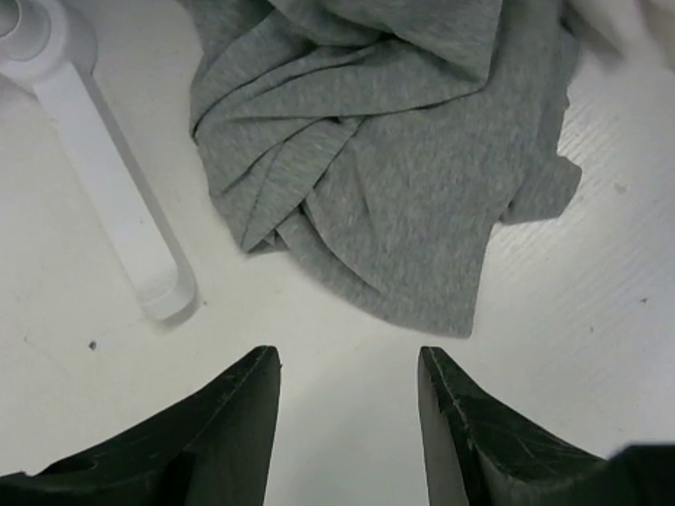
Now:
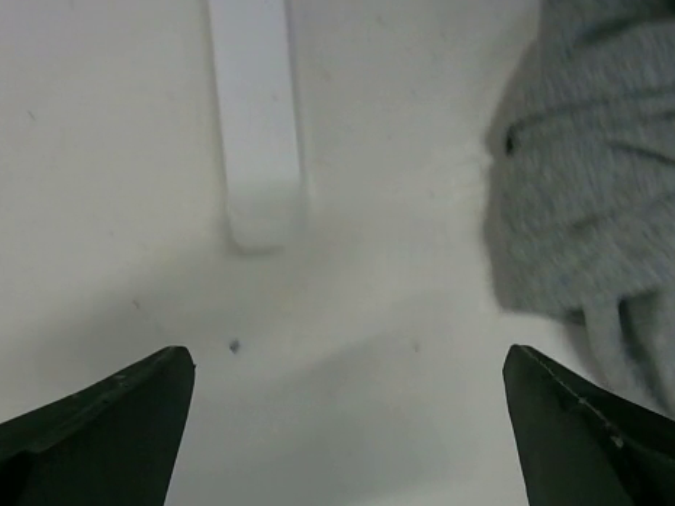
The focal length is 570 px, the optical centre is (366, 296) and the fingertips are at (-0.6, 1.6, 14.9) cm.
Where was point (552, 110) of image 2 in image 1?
[202, 114]
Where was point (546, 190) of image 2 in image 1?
[218, 164]
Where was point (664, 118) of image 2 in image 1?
[260, 93]
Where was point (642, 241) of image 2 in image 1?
[282, 173]
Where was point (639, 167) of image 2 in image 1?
[261, 128]
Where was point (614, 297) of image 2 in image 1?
[284, 216]
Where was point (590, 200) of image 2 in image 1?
[241, 160]
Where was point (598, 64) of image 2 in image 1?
[211, 77]
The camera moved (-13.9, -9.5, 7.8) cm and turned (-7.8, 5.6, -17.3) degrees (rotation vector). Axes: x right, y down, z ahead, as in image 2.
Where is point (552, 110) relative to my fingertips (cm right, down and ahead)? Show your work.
Same point in image 1: (202, 114)
Lens distortion: small
Corrected for the turn = (202, 114) rotated by (7.8, -5.6, 17.3) degrees = (209, -36)
Shift in x = 209 - 552 = -343 px
Pixels from centre = 209 - 366 = -157 px
Depth = (focal length * move right - pixels from centre * move ahead) / shift = (570 * (-13.9) - (-157) * 7.8) / (-343) = (-7923 - (-1224.6)) / (-343) = -6698.4 / (-343) = 19.5 cm
Right of the camera = (x - centre x) * depth / focal length = (552 - 366) * 19.5 / 570 = 6.4 cm
Down from the camera = (y - centre y) * depth / focal length = (110 - 296) * 19.5 / 570 = -6.4 cm
Offset = (right, down, depth) - fingertips = (6.4, -6.4, 19.5) - (-0.6, 1.6, 14.9) = (7.0, -8.0, 4.6) cm
Between the fingers? no
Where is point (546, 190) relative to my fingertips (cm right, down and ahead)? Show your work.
Same point in image 1: (218, 164)
Lens distortion: small
Corrected for the turn = (218, 164) rotated by (7.8, -5.6, 17.3) degrees = (211, 25)
Shift in x = 211 - 546 = -335 px
Pixels from centre = 211 - 366 = -155 px
Depth = (focal length * move right - pixels from centre * move ahead) / shift = (570 * (-13.9) - (-155) * 7.8) / (-335) = (-7923 - (-1209)) / (-335) = -6714 / (-335) = 20.0 cm
Right of the camera = (x - centre x) * depth / focal length = (546 - 366) * 20.0 / 570 = 6.3 cm
Down from the camera = (y - centre y) * depth / focal length = (190 - 296) * 20.0 / 570 = -3.7 cm
Offset = (right, down, depth) - fingertips = (6.3, -3.7, 20.0) - (-0.6, 1.6, 14.9) = (6.9, -5.3, 5.1) cm
Between the fingers? no
